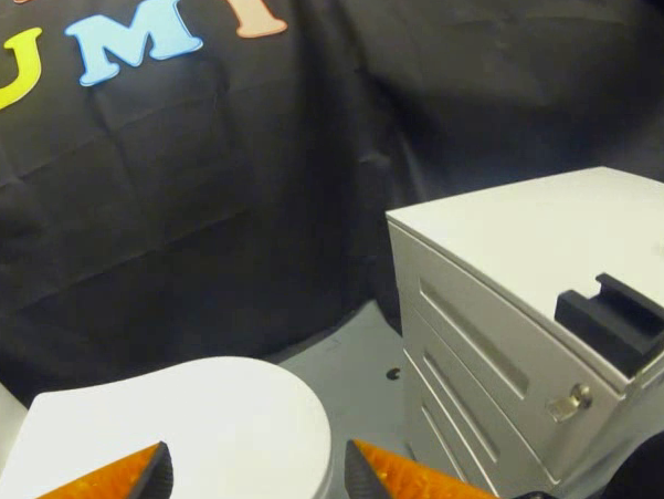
please estimate depth for the white drawer cabinet near (540, 326) 0.191 m.
Where along the depth axis is the spot at (82, 198), counting from the camera? 0.778 m.
Which of the spot at (348, 66) or the spot at (474, 115) is the shorter distance from the camera? The spot at (474, 115).
Which one is closer to the lens, the spot at (295, 328) or the spot at (380, 41), in this image? The spot at (380, 41).
Could you estimate how far the spot at (261, 294) is from the camera? 1.064 m.
Range to the spot at (317, 172)? 1.073 m.
So how far is the white drawer cabinet near (540, 326) from the spot at (317, 172)? 0.952 m.
